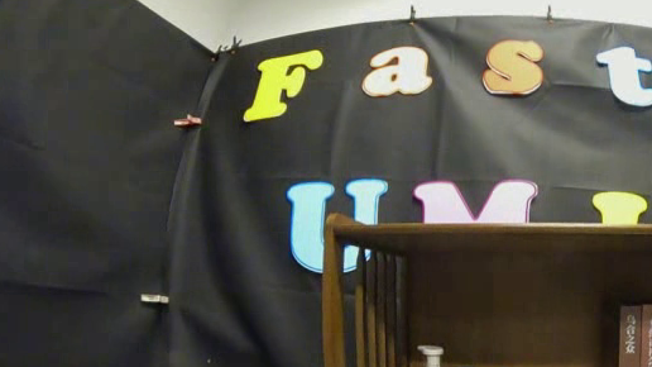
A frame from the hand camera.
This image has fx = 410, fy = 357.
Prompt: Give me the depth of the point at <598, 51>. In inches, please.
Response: 48.3in.

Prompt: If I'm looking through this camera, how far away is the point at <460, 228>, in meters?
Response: 0.457m.

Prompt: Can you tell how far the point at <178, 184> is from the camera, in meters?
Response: 1.493m.

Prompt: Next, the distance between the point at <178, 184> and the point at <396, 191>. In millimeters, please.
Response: 813mm.

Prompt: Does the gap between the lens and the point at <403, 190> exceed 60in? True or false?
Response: False.

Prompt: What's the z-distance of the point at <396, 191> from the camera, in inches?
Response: 49.2in.

